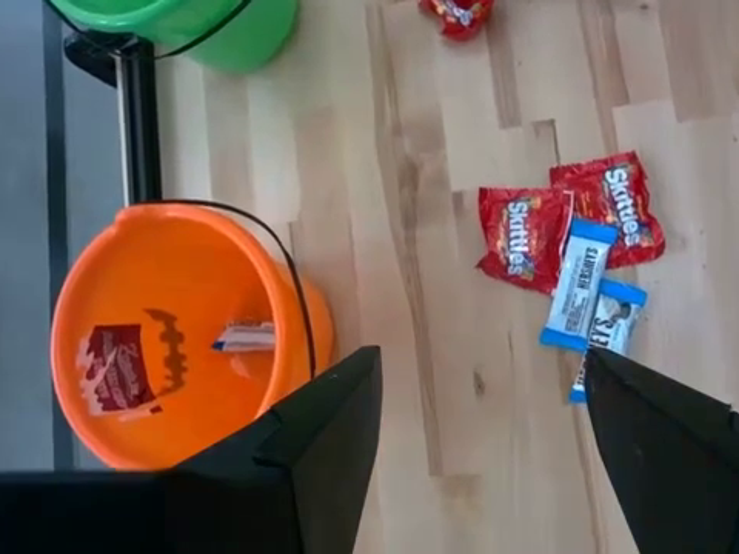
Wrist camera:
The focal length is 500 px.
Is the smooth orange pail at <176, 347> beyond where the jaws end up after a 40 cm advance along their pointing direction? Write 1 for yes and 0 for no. 0
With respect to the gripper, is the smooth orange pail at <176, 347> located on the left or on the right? left
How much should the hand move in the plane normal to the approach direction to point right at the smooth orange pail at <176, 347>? left by 22.1 cm, then down by 12.8 cm
